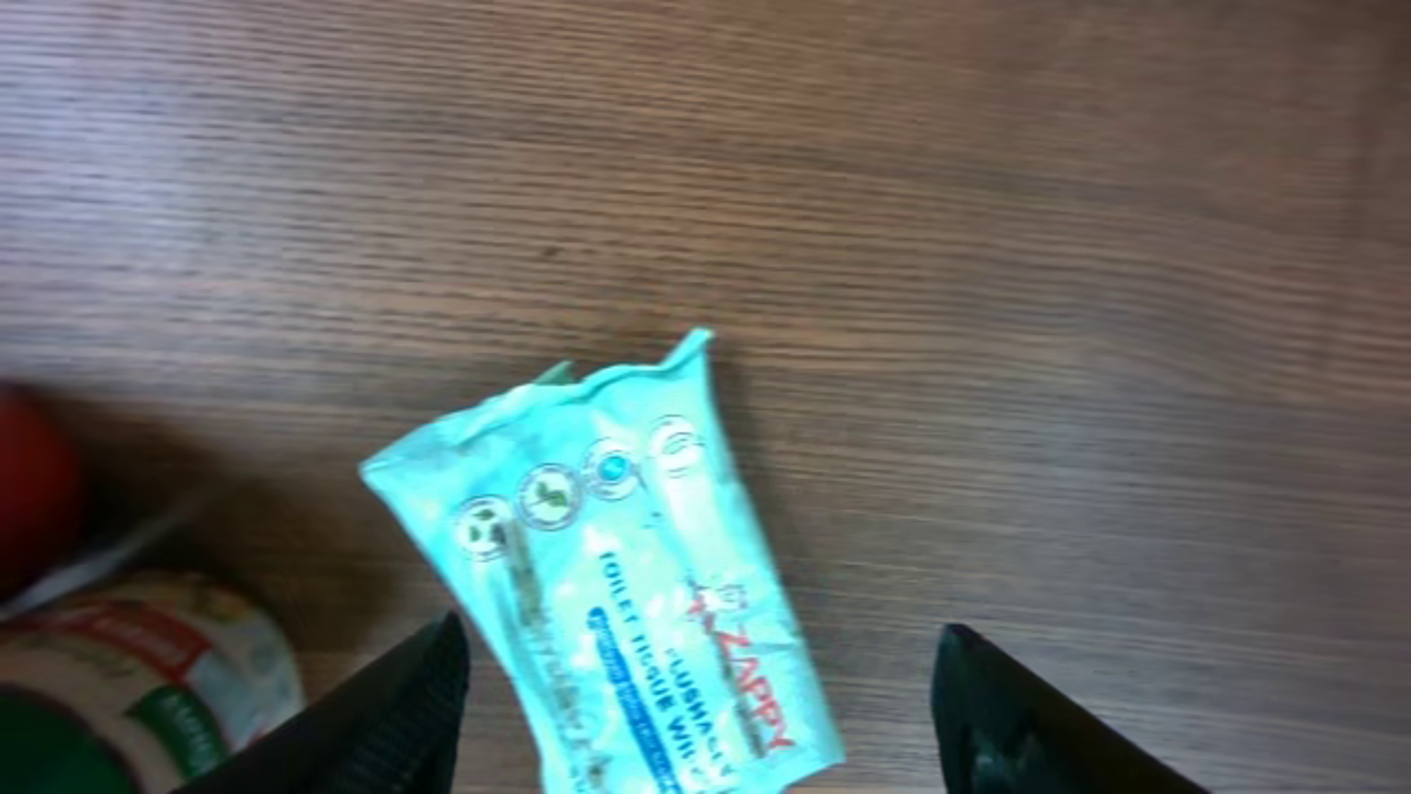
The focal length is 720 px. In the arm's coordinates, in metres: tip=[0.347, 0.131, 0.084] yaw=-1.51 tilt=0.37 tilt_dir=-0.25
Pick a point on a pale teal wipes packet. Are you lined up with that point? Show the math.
Pale teal wipes packet: at (565, 495)
Spot straight below the gripper: (663, 523)
Offset right in the image ≈ -0.023 m
Offset up in the image ≈ 0.007 m
Image right, in the arm's axes = (cos(yaw), sin(yaw)) = (cos(-1.51), sin(-1.51)) = (0.061, -0.998)
Image up, in the arm's axes = (-sin(yaw), cos(yaw)) = (0.998, 0.061)
Move = offset right × image right + offset up × image up = -0.023 × (0.061, -0.998) + 0.007 × (0.998, 0.061) = (0.006, 0.023) m
New position = tip + move = (0.347, 0.131) + (0.006, 0.023) = (0.353, 0.154) m
Length of the move = √(0.006² + 0.023²) = 0.024 m
Lined up (within 0.02 m)? 0.024 ≥ 0.02, so no
